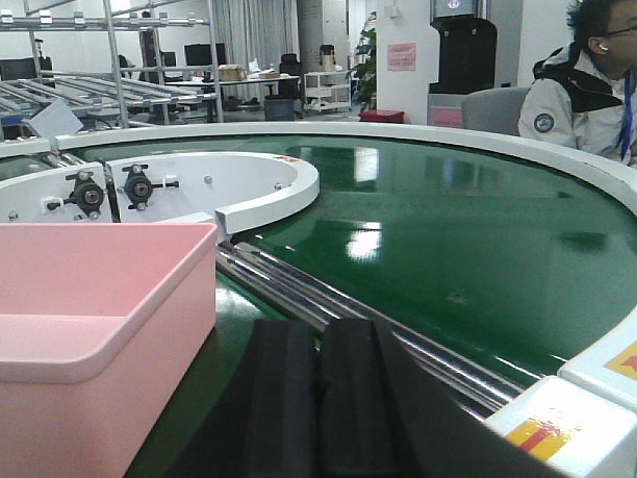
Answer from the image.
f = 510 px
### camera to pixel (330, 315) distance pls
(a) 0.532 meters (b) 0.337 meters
a

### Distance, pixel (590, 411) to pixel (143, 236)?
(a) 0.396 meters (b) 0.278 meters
a

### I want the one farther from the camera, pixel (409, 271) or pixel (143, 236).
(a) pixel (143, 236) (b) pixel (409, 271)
b

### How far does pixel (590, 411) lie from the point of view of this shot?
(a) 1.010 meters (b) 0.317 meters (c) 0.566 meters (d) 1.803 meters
b

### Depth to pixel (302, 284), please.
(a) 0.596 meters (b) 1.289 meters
a

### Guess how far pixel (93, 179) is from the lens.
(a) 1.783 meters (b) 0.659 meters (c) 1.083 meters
c

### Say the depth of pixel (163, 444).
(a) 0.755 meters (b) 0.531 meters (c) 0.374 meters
c

